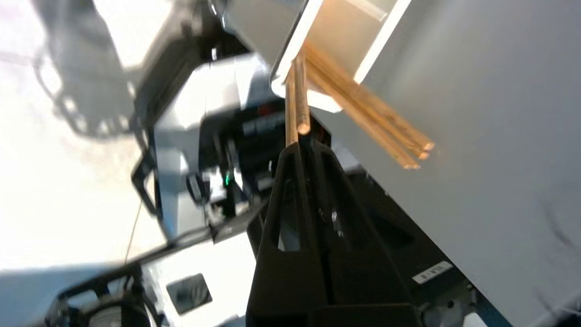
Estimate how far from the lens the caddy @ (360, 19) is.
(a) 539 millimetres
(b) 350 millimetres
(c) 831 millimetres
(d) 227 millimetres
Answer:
(d)
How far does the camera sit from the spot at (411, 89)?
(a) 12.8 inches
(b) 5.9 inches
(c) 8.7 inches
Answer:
(c)
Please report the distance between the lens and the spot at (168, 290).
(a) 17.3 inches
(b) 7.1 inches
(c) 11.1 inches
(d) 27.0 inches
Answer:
(a)
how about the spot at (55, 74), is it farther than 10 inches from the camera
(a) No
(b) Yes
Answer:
(b)
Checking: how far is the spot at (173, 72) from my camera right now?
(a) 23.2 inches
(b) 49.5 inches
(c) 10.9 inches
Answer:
(a)
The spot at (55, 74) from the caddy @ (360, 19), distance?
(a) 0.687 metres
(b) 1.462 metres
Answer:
(a)
